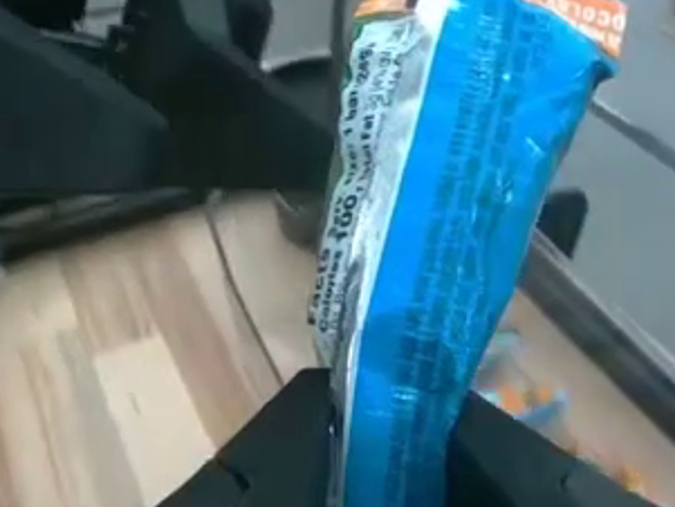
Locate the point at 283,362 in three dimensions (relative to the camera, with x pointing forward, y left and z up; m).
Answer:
(0.444, 0.033, -0.066)

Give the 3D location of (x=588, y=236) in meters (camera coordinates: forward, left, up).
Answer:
(1.893, -0.638, 0.042)

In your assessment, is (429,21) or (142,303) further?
(142,303)

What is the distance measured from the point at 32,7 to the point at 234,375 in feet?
0.96

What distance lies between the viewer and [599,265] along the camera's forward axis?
1.81 meters

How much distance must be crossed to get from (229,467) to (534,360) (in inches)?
15.69

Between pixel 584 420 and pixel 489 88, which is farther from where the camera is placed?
pixel 584 420

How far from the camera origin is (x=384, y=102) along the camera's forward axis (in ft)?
0.32

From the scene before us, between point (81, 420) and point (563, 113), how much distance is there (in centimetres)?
37.7

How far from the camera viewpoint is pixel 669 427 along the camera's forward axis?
1.338 feet

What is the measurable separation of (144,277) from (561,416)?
28.2 cm

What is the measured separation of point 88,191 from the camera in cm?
10.5

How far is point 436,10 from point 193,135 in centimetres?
9.1

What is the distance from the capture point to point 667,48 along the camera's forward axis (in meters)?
2.70

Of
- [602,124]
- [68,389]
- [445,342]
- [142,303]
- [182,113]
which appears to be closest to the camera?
[445,342]

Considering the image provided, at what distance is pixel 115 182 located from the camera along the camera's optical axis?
0.10 m

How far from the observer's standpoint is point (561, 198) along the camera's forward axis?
0.50 meters

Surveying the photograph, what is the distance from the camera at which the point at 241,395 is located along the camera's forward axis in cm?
42.5

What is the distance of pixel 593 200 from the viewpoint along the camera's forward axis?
201.0 centimetres

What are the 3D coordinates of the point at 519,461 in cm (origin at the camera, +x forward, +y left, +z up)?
(7.6, -1.9, -2.1)

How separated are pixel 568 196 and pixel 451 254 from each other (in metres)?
0.44

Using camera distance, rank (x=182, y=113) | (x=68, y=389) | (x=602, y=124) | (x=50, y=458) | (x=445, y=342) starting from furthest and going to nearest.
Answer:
(x=602, y=124) → (x=68, y=389) → (x=50, y=458) → (x=182, y=113) → (x=445, y=342)

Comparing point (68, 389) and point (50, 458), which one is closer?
point (50, 458)
